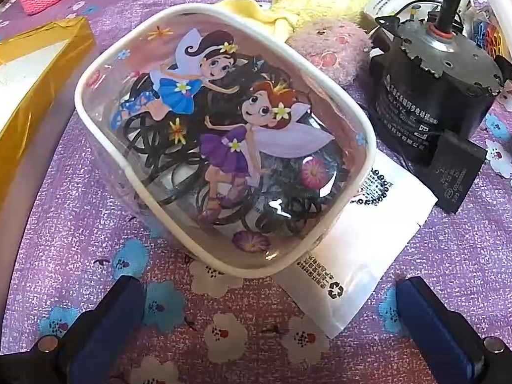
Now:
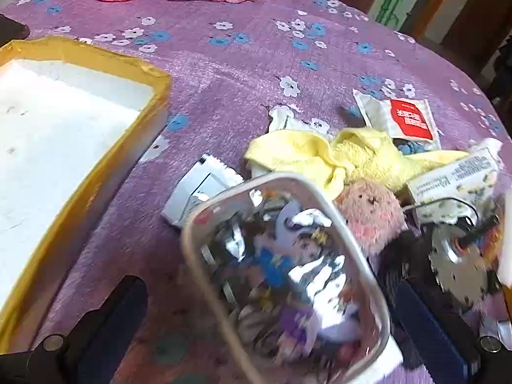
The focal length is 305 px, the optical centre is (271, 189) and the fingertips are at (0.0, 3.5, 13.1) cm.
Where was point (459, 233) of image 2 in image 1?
[434, 21]
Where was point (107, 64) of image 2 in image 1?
[35, 41]
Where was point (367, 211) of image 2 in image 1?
[319, 41]
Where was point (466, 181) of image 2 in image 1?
out of view
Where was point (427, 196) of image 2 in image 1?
[388, 11]
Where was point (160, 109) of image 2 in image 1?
[84, 48]
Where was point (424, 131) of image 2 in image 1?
out of view
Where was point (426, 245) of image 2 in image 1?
[397, 42]
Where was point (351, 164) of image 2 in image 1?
[292, 14]
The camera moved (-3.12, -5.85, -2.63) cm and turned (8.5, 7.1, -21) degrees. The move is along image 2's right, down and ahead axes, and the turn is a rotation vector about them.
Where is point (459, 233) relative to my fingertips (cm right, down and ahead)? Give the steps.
In image 1: (434, 21)
Lens distortion: too large to triangulate
Estimated depth: about 16.5 cm
Right of the camera: about 11.9 cm
Down from the camera: about 2.7 cm
Offset = (right, down, depth) - fingertips = (11.9, 2.7, 16.5) - (0.0, 3.5, 13.1) = (11.9, -0.8, 3.4) cm
Between the fingers? no
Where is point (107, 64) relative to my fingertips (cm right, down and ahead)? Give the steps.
In image 1: (35, 41)
Lens distortion: too large to triangulate
Estimated depth: about 17.9 cm
Right of the camera: about -11.5 cm
Down from the camera: about -8.8 cm
Offset = (right, down, depth) - fingertips = (-11.5, -8.8, 17.9) - (0.0, 3.5, 13.1) = (-11.5, -12.3, 4.8) cm
Between the fingers? no
